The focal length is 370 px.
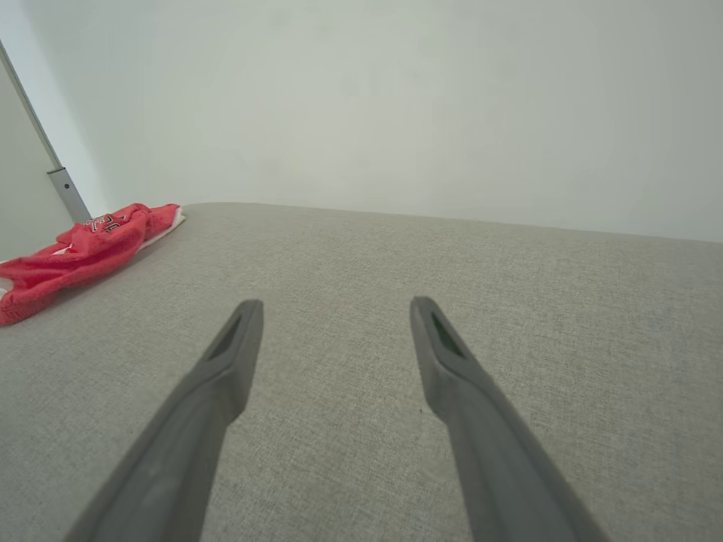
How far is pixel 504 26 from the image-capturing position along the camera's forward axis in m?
0.430

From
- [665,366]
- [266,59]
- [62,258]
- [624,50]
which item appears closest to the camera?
[665,366]

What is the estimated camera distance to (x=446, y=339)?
0.095m

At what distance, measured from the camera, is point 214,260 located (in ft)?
1.140

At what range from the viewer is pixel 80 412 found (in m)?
0.208

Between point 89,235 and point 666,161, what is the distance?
0.603 meters

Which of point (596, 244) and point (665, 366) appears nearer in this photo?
point (665, 366)

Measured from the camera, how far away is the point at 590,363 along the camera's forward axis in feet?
0.603

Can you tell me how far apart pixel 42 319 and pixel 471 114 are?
1.702 feet

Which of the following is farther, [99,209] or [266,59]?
[99,209]

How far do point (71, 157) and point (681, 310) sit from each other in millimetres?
1234

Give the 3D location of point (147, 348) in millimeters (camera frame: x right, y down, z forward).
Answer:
(-148, 53, 246)

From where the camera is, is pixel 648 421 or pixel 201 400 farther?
pixel 648 421

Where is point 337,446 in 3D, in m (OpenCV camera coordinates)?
(-0.011, 0.081, 0.164)

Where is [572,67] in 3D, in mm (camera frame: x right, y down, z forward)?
(231, -222, 418)

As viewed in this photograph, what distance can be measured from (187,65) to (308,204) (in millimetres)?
327

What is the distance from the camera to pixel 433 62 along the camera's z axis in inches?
18.93

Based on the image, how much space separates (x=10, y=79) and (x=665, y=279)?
4.041ft

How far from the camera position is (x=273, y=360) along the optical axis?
0.216 meters

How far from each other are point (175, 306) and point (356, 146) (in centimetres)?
39.4

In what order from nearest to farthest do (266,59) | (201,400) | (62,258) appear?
1. (201,400)
2. (62,258)
3. (266,59)

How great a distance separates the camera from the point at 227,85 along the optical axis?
647 millimetres

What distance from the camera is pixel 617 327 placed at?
0.664 ft
